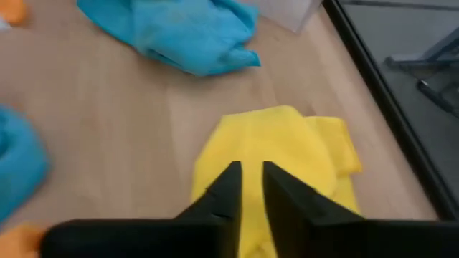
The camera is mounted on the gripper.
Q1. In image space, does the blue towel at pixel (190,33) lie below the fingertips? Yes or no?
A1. no

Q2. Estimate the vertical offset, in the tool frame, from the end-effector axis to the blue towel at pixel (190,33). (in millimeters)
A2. up 65 millimeters

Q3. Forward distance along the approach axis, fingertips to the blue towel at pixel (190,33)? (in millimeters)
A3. 183 millimeters

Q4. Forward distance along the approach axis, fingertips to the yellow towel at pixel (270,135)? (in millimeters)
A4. 122 millimeters

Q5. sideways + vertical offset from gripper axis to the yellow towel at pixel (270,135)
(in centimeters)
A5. right 2.9 centimeters, then down 3.1 centimeters

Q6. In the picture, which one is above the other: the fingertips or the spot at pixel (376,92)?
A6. the spot at pixel (376,92)

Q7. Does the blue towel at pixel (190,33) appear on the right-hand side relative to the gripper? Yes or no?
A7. no

